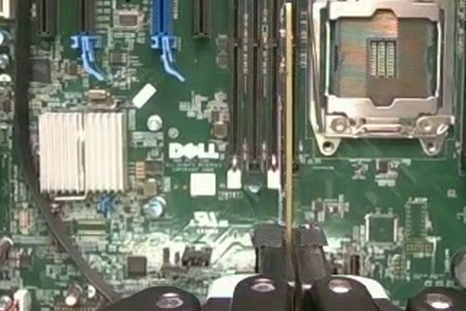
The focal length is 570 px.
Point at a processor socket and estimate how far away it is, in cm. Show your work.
Location: (381, 74)
Edges: (310, 56), (453, 58)
Size in pixels = sqrt((453 - 310)^2 + (58 - 56)^2) = 143 px
Actual size ≈ 7.6 cm
Distance from the camera = focal length * actual size / size in pixels = 570 * 7.6 / 143 = 30.3 cm
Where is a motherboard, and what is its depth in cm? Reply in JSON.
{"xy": [271, 44], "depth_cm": 30.3}
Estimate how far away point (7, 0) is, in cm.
29.0
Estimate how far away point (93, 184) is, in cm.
30.0
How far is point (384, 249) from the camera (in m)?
0.310
